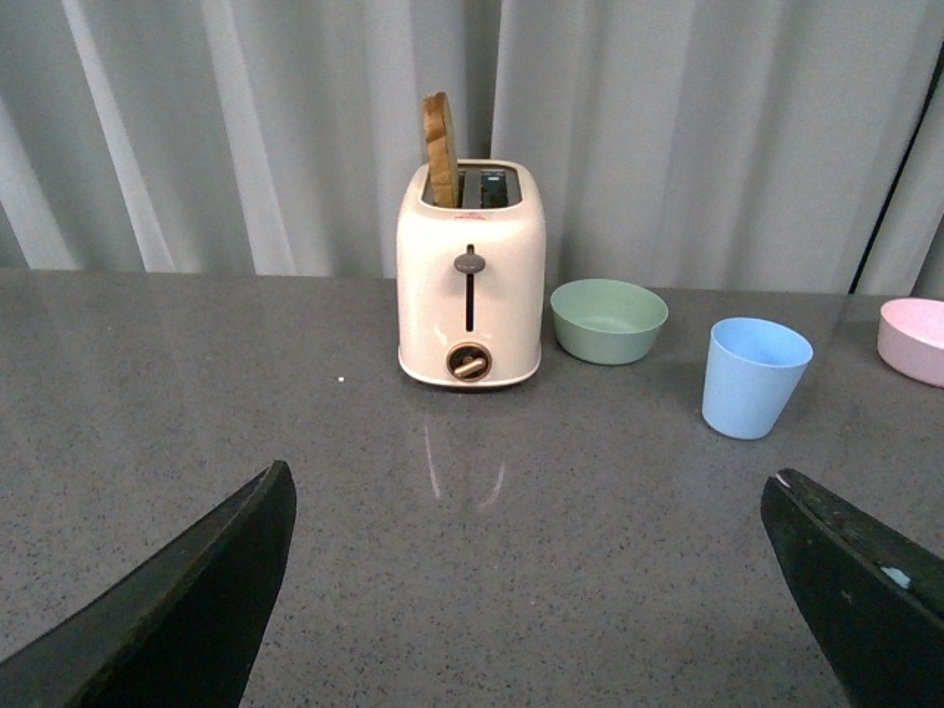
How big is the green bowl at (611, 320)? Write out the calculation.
Actual size ≈ 11.5 cm
Edges: (555, 322), (664, 322)
Apparent size = 664 - 555 = 109 px
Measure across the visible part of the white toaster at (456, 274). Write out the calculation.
Actual size ≈ 12.1 cm
Edges: (397, 274), (543, 274)
Apparent size = 543 - 397 = 146 px
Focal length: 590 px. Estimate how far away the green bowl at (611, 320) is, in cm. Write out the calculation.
Depth = focal length * actual size / apparent size = 590 * 11.5 / 109 = 62.2 cm
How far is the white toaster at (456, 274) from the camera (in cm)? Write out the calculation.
Depth = focal length * actual size / apparent size = 590 * 12.1 / 146 = 48.9 cm
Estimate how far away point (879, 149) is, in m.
0.646
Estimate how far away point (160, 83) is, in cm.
65.3
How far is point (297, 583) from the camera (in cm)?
36.5
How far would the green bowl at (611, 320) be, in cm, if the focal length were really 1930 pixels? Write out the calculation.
Depth = focal length * actual size / apparent size = 1930 * 11.5 / 109 = 203.6 cm
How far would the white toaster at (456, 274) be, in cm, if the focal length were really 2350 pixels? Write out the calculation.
Depth = focal length * actual size / apparent size = 2350 * 12.1 / 146 = 194.8 cm
